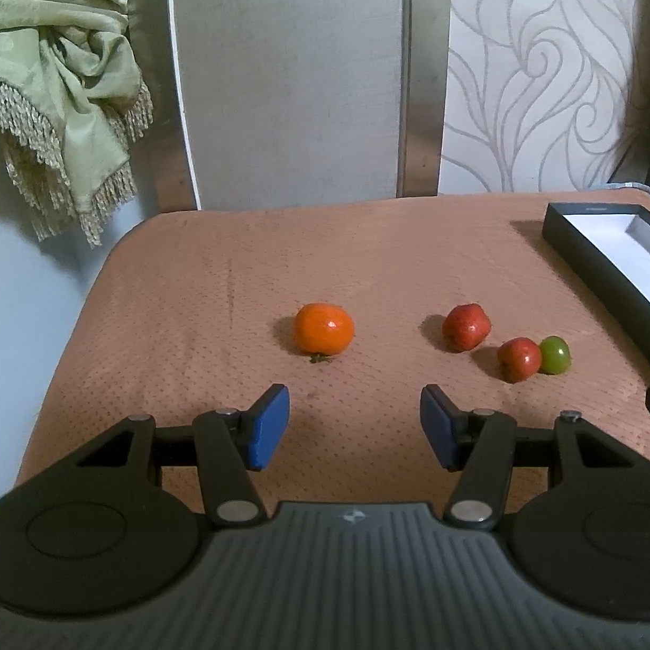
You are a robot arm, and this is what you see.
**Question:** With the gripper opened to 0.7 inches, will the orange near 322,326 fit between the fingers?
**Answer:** No

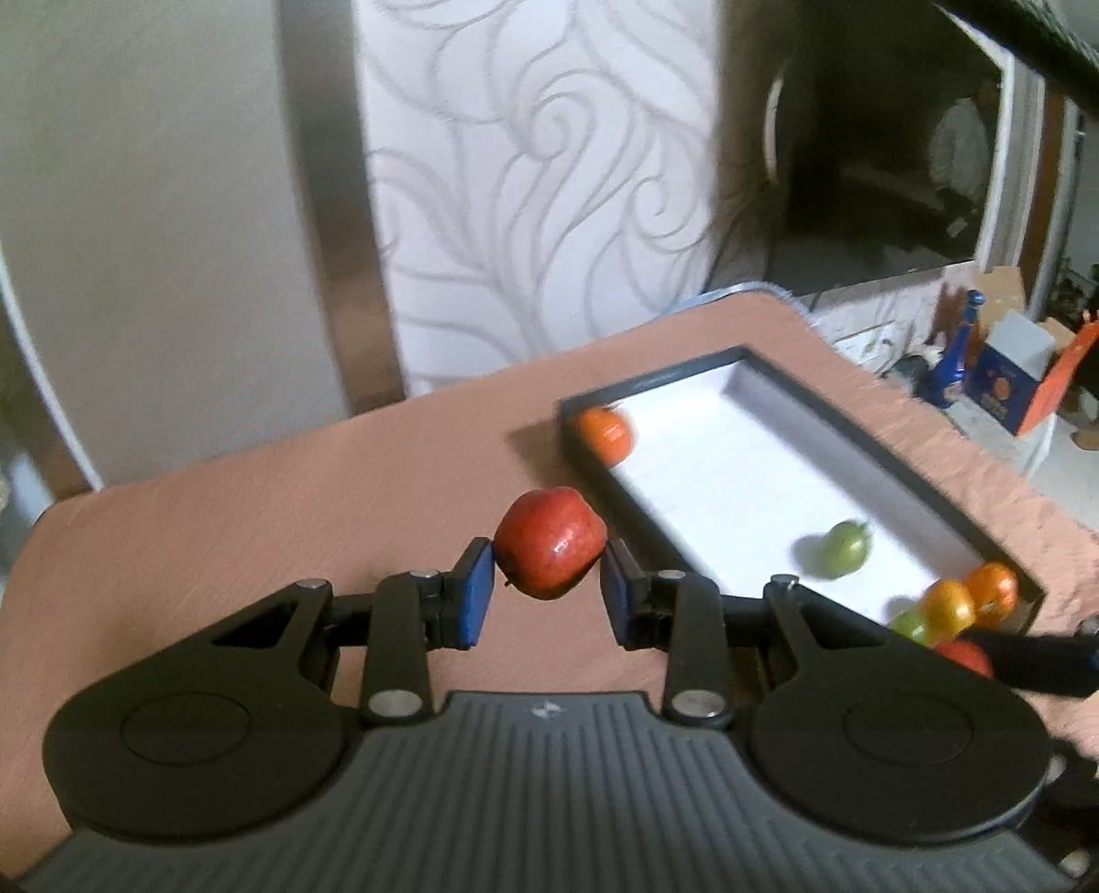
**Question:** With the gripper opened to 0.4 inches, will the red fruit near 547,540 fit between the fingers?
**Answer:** No

